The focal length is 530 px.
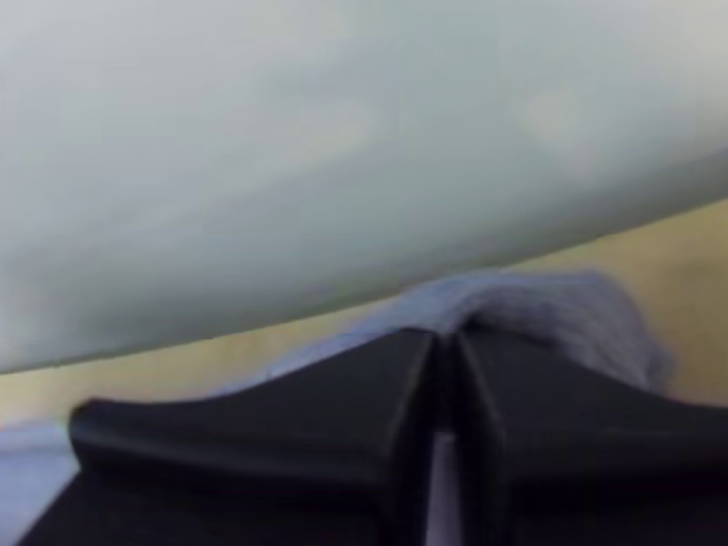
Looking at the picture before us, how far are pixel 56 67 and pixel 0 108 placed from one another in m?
0.054

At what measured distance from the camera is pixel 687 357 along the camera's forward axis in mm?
246

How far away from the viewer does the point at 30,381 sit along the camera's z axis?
0.465 metres

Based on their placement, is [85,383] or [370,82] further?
[85,383]

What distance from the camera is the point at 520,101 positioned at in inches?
10.65

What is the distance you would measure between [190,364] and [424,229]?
20.4 cm

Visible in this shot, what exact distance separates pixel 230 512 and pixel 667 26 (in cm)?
29.6

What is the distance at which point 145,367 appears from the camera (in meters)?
0.405

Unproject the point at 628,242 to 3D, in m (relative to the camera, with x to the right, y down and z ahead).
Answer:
(0.157, -0.015, 0.289)

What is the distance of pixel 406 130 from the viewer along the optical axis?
285 mm

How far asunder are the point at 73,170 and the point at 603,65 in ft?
1.044

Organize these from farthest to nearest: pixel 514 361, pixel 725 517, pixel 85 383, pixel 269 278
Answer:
pixel 85 383 → pixel 269 278 → pixel 514 361 → pixel 725 517

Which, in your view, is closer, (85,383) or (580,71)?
(580,71)

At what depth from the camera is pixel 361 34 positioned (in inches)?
9.09

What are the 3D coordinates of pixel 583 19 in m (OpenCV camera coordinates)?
(0.108, -0.126, 0.227)

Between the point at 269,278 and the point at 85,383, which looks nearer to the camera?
the point at 269,278

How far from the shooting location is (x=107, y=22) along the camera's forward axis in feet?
0.688

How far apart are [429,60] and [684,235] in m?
0.182

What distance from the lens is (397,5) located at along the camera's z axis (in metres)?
0.218

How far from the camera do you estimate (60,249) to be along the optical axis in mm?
351

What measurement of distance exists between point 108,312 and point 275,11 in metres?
0.311

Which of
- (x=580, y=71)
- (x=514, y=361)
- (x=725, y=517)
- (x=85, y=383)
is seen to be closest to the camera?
(x=725, y=517)

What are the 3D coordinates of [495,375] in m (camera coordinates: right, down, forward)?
(0.017, 0.014, 0.066)
